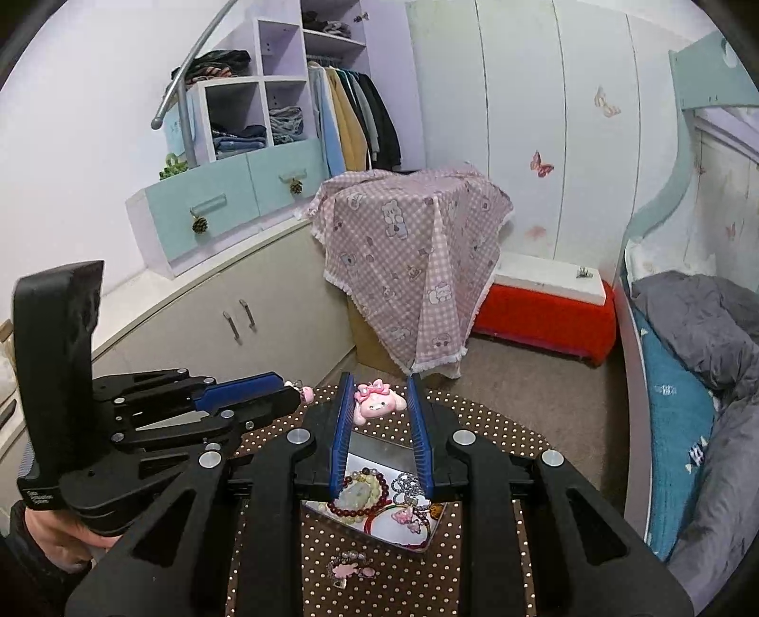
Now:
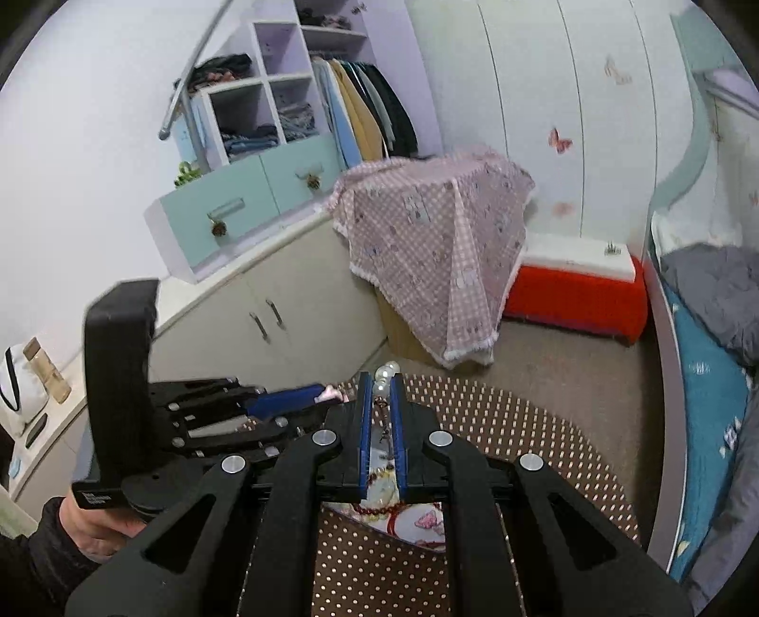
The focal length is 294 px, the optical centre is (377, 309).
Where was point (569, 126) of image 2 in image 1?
[552, 152]
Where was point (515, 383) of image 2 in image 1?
[481, 397]
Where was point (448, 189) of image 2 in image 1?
[428, 205]
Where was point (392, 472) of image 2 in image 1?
[367, 477]
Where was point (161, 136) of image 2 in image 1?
[154, 126]
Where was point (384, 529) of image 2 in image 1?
[362, 531]
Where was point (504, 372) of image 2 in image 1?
[469, 386]
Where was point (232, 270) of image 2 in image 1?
[210, 268]
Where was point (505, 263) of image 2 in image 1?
[477, 281]
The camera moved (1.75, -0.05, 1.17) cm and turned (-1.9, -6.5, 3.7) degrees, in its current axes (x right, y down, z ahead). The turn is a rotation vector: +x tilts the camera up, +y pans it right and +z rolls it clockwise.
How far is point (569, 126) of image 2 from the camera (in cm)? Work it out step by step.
In image 1: (552, 152)
Lens distortion: too large to triangulate
Depth by eye ≈ 92.5 cm
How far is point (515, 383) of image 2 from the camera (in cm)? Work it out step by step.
In image 1: (481, 397)
Lens distortion: too large to triangulate
Depth by eye ≈ 110.8 cm
